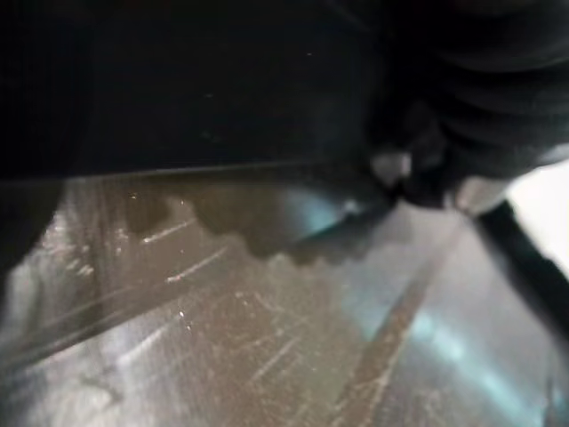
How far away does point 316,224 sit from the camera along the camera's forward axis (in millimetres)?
79

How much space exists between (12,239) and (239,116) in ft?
0.13

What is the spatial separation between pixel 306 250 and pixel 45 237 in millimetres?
56

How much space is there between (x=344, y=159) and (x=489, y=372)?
9.6cm

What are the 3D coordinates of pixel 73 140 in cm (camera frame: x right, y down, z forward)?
(-3.1, -1.2, 3.8)

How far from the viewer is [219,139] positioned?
2.12 inches

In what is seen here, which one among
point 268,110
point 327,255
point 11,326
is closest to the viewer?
point 11,326

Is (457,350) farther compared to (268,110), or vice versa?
(457,350)

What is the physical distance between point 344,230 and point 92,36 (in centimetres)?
7.4

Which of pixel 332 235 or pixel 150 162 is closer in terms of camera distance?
pixel 150 162

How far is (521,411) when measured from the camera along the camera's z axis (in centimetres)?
9.7

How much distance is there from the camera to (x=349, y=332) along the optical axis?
77mm

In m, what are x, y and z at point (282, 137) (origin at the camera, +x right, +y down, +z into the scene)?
(-0.002, -0.020, 0.063)

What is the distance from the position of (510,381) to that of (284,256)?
0.347ft

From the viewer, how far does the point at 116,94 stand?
0.128ft

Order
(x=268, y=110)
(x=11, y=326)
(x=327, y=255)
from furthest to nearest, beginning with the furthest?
1. (x=327, y=255)
2. (x=268, y=110)
3. (x=11, y=326)

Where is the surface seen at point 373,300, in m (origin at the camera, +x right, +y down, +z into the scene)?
(0.027, 0.026, 0.088)

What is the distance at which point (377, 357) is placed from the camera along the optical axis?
0.08 meters

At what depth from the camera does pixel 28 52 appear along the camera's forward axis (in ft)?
0.10

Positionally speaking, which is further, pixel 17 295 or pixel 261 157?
pixel 261 157

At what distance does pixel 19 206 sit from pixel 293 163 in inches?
2.06

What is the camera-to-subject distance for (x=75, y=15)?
0.03m

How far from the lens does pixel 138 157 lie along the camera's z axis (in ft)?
0.15
